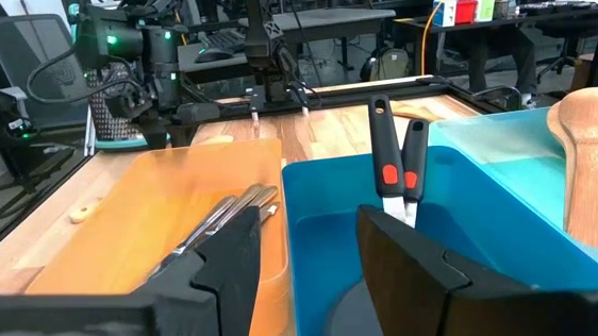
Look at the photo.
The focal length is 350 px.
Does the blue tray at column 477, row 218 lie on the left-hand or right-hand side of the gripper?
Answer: right
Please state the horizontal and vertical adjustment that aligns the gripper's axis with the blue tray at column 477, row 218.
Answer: right by 173 mm, down by 109 mm
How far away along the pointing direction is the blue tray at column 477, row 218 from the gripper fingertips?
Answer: 187 mm
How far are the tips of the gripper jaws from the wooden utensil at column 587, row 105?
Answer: 399 mm
